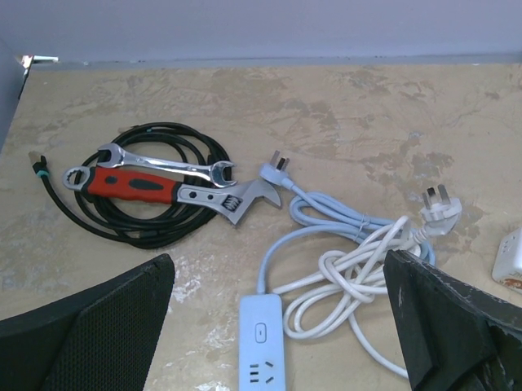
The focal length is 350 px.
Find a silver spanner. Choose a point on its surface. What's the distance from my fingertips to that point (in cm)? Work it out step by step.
Where the fingertips would meet: at (284, 256), depth ≈ 14.8 cm
Silver spanner: at (121, 158), depth ≈ 42.3 cm
Forward = object depth - fingertip depth = 42.3 - 14.8 = 27.5 cm
Right of the fingertips ≈ -21.3 cm
Down from the fingertips ≈ -7.3 cm
Total distance = √(forward² + right² + down²) = √(27.5² + (-21.3)² + (-7.3)²) = 35.5 cm
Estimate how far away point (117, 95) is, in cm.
50.2
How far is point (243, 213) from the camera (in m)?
0.41
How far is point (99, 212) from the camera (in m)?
0.40
